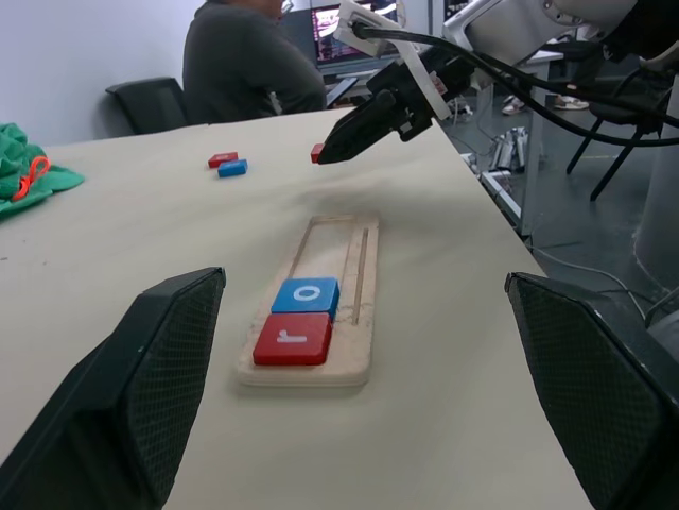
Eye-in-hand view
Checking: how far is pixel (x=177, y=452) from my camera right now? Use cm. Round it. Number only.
7
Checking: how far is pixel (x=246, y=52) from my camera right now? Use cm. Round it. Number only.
96
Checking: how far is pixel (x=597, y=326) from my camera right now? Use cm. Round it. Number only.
7
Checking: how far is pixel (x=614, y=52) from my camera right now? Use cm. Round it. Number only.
28
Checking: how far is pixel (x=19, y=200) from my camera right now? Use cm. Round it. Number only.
45
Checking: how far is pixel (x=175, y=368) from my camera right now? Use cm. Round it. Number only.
7
